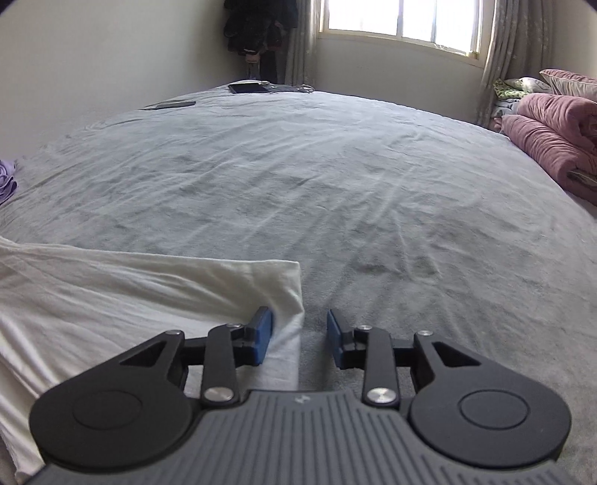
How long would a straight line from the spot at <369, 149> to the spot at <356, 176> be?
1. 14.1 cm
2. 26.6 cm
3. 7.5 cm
1
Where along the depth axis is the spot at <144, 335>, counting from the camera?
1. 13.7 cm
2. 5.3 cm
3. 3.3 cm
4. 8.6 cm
1
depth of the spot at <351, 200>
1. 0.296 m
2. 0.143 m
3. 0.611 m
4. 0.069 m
1
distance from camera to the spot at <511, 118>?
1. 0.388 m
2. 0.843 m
2
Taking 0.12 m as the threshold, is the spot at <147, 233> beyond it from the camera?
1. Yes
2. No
1
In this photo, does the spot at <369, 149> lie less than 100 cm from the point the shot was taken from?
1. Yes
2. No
1
